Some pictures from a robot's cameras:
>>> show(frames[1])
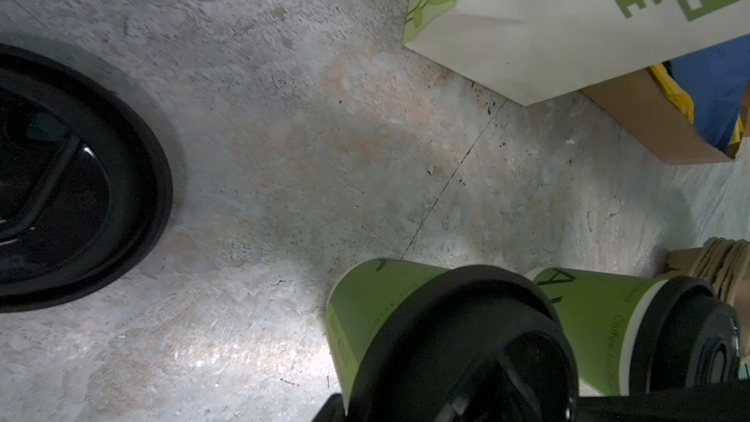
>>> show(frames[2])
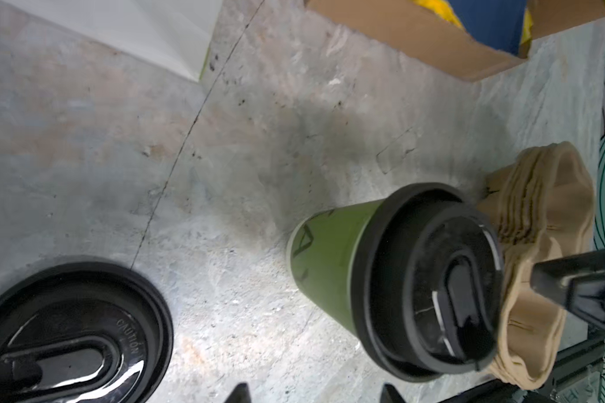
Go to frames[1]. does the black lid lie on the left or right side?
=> left
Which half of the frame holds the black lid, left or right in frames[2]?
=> right
